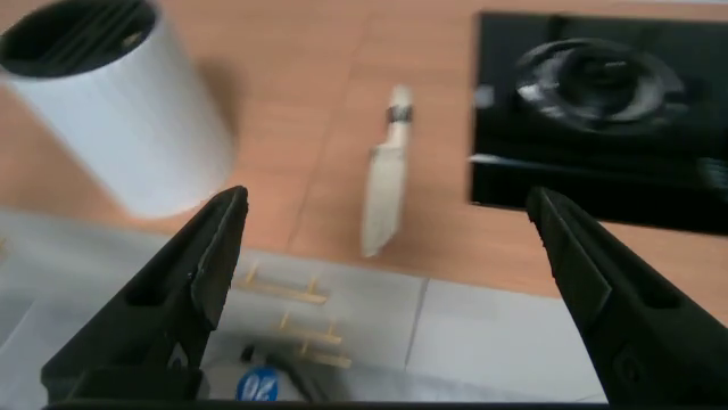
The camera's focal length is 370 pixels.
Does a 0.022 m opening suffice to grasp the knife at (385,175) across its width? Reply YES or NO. NO
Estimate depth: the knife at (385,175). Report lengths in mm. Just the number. 452
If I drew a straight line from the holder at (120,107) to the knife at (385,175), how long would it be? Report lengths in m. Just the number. 0.278
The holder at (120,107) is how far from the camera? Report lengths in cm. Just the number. 33.5
